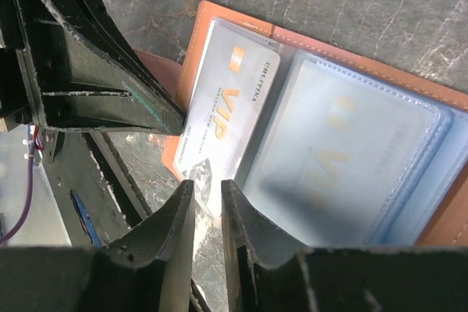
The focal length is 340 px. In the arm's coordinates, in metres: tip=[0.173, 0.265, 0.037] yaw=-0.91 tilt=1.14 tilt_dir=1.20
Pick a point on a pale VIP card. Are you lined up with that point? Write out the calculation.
Pale VIP card: pixel (238, 66)
Where the gripper would land if it went straight down: (252, 181)
Error right in the picture ≈ 0.001 m
Error up in the picture ≈ 0.055 m
Picture right, in the arm's axes = (cos(yaw), sin(yaw)) = (cos(-0.91), sin(-0.91)) = (0.614, -0.790)
Picture up, in the arm's axes = (-sin(yaw), cos(yaw)) = (0.790, 0.614)
Move = error right * picture right + error up * picture up = 0.001 * (0.614, -0.790) + 0.055 * (0.790, 0.614) = (0.044, 0.033) m
Goal = tip + move = (0.173, 0.265) + (0.044, 0.033) = (0.217, 0.298) m
Length of the move = sqrt(0.044^2 + 0.033^2) = 0.055 m
Lined up (within 0.02 m)? 0.055 >= 0.02, so no
